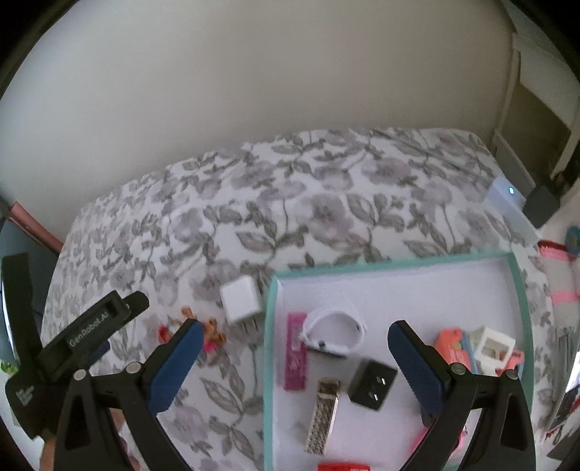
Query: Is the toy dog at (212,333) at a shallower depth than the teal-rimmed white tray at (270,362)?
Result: no
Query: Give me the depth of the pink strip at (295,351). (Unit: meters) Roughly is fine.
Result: Roughly 0.21m from the viewpoint.
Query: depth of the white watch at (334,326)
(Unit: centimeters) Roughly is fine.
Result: Close to 22cm.
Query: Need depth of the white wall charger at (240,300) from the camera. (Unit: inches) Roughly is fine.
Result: That's 9in.
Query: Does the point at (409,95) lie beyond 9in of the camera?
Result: yes
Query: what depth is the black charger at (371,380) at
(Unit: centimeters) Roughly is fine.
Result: Estimated at 14cm.
